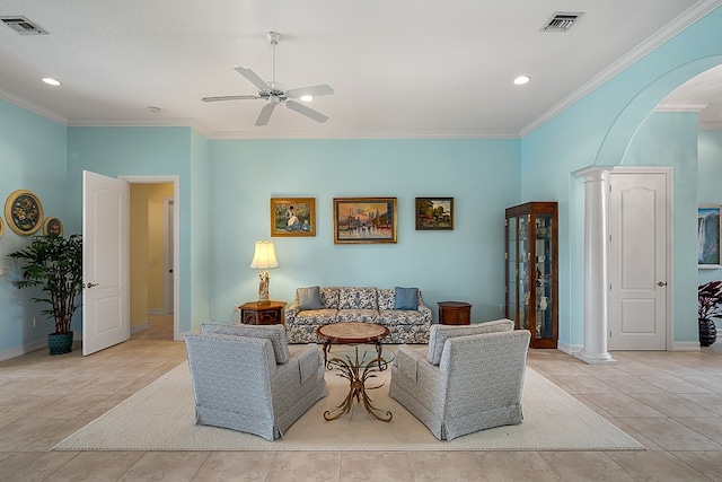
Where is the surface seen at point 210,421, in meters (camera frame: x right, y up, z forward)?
(-1.22, -1.47, 2.89)

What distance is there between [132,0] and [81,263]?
3.80 metres

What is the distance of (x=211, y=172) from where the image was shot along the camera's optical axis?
20.0 ft

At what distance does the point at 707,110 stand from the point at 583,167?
98.1 inches

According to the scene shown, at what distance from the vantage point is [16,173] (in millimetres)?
4734

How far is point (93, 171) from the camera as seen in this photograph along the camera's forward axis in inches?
218

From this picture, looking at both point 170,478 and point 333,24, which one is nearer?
point 170,478

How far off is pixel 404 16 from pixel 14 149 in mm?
5293

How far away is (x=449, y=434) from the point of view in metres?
2.66

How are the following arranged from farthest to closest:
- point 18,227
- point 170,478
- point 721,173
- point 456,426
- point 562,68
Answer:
point 721,173 > point 18,227 > point 562,68 > point 456,426 > point 170,478

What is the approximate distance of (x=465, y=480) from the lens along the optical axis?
7.33 feet

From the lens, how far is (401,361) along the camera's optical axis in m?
3.31

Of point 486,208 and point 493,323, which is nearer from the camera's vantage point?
point 493,323

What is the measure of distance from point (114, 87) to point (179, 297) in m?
2.98

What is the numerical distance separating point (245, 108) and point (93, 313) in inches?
137

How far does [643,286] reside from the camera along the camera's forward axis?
5.03 meters

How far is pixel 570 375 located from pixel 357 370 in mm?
2650

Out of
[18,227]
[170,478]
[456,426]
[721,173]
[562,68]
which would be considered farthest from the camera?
[721,173]

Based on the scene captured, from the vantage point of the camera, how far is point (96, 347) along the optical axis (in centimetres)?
492

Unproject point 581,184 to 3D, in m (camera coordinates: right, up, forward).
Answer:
(2.94, 0.75, 4.75)

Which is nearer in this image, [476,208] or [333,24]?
[333,24]

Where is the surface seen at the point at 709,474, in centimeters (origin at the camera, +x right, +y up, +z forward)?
(226, -151, 231)

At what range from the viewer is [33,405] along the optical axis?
329 centimetres
